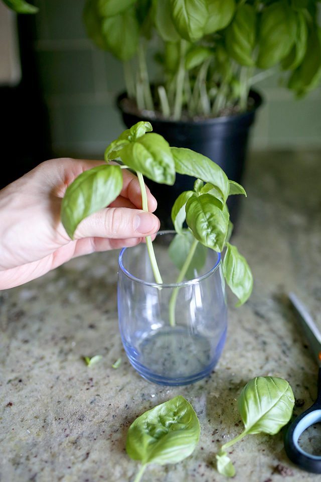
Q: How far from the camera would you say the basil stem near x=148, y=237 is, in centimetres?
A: About 62.7 centimetres.
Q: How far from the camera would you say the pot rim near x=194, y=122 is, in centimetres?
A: About 73.8 centimetres.
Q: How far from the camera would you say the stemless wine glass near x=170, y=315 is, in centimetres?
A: About 68.3 centimetres.
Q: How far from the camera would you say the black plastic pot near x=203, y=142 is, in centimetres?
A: About 75.4 centimetres.
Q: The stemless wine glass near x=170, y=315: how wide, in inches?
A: About 3.8 inches.
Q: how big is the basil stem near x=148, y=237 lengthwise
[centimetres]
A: About 9.5 centimetres.
